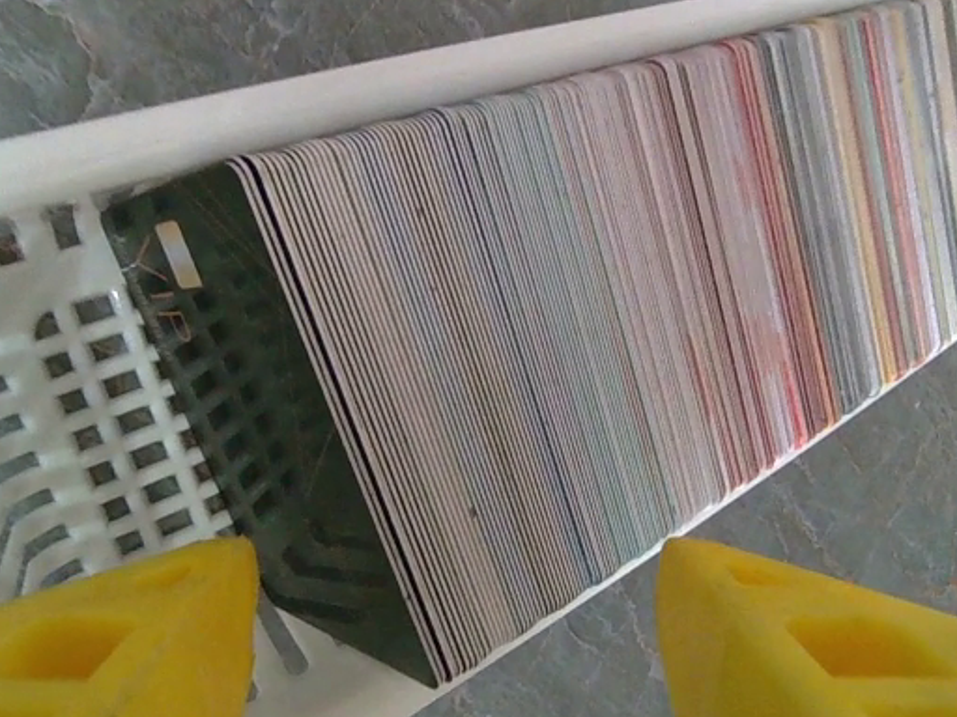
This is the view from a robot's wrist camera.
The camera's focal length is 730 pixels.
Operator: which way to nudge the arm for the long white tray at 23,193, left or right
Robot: left
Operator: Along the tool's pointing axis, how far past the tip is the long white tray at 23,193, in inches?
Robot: 0.8 inches
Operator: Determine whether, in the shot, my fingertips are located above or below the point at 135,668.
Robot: above
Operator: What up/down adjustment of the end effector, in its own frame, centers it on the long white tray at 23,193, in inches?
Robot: up by 1.7 inches
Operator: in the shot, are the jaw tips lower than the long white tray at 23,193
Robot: yes
